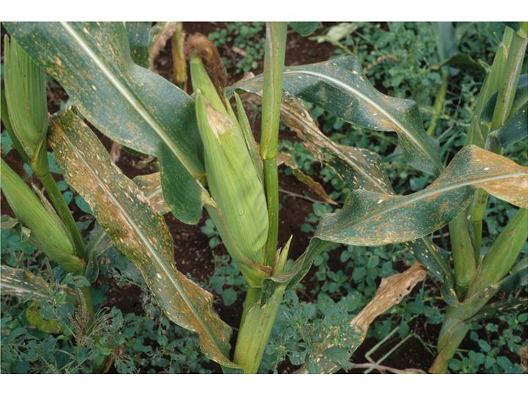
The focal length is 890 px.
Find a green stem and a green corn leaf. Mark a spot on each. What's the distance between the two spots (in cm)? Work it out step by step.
Green stem: at (271, 127), depth: about 112.2 cm
Green corn leaf: at (136, 232), depth: about 118.0 cm
Difference in the image plane: about 22.3 cm
Depth difference = 118.0 - 112.2 = 5.8 cm
Straight-line distance = sqrt(difference in the image plane^2 + depth difference^2) = sqrt(22.3^2 + 5.8^2) = 23.0 cm
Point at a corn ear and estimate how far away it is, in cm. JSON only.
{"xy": [232, 180], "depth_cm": 107.8}
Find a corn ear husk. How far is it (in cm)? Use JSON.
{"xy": [24, 96], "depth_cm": 114.4}
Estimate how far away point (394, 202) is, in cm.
113.4
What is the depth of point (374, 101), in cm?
128.9
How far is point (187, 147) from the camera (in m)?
1.096
